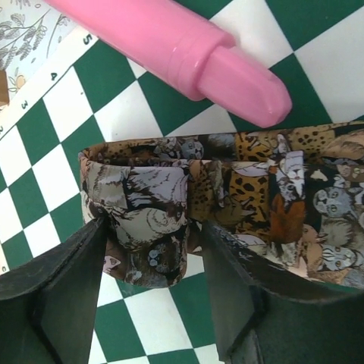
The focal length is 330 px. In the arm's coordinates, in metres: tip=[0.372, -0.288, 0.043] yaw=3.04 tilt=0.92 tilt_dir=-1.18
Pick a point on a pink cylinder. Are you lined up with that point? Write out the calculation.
Pink cylinder: pixel (191, 46)
Spot straight below the gripper: (153, 226)
Gap right in the image: about 0.018 m
Gap up in the image: about 0.076 m
Image right, in the arm's axes = (cos(yaw), sin(yaw)) = (cos(3.04), sin(3.04)) = (-0.995, 0.101)
Image up, in the arm's axes = (-sin(yaw), cos(yaw)) = (-0.101, -0.995)
Move = gap right * image right + gap up * image up = 0.018 * (-0.995, 0.101) + 0.076 * (-0.101, -0.995) = (-0.026, -0.074) m
Target = tip + move = (0.372, -0.288) + (-0.026, -0.074) = (0.346, -0.362) m
Length of the move = sqrt((-0.026)^2 + (-0.074)^2) = 0.078 m
Lined up (within 0.02 m)? 0.078 >= 0.02, so no
